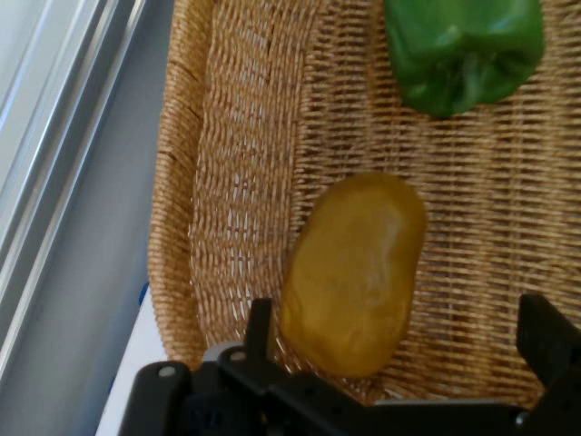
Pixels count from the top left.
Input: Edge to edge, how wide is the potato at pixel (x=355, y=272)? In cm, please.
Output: About 5.5 centimeters.
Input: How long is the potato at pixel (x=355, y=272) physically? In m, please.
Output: About 0.091 meters.
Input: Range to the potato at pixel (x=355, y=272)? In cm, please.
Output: About 22.9 centimeters.
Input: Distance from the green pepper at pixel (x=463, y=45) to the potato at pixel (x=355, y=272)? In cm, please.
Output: About 10.4 centimeters.
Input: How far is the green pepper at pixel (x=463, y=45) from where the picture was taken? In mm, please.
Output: About 229 millimeters.
